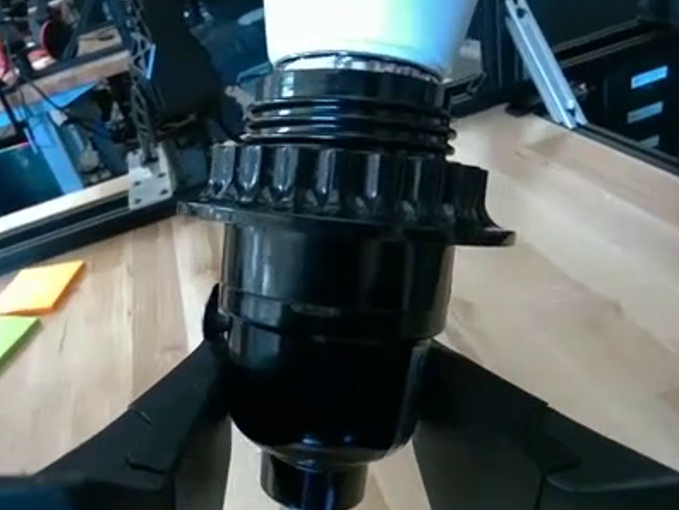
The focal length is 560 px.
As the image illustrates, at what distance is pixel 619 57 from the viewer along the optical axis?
2.234ft

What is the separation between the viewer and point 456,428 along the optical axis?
83mm

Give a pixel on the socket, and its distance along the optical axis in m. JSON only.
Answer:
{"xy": [324, 297], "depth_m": 0.082}

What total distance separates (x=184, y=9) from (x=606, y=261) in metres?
0.415

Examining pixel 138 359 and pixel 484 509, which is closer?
pixel 484 509

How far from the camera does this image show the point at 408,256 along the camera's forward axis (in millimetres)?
83

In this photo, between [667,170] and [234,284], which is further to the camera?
[667,170]

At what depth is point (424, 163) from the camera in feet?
0.267

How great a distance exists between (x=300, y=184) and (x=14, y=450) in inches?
14.43

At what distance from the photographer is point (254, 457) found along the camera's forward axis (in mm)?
310

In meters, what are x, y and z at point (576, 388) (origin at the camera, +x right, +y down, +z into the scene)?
(0.127, 0.072, 0.312)

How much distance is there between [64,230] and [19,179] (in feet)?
6.153

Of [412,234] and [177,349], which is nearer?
[412,234]

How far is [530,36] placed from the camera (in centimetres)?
60.1

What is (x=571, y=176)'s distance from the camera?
0.503 metres

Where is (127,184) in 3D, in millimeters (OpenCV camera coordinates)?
(-270, -90, 683)

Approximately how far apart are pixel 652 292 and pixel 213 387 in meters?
0.354

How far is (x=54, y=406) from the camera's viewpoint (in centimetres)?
37.5
